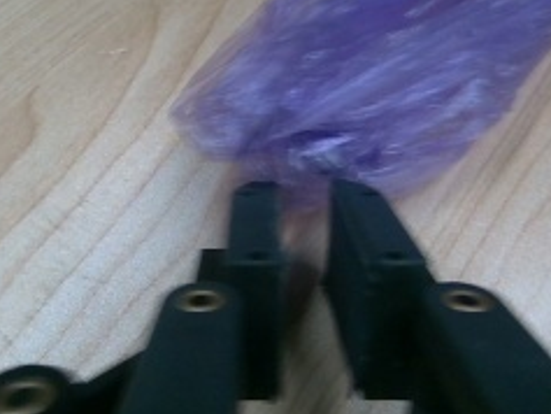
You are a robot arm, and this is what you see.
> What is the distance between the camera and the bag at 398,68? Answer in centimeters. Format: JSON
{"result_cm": 13}
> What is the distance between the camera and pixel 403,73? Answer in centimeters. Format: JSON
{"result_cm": 13}
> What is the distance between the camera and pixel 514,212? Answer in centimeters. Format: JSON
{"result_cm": 12}
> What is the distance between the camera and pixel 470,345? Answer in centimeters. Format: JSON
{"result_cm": 6}
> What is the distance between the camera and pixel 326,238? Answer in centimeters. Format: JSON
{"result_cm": 10}
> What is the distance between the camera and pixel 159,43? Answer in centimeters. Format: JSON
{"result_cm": 15}
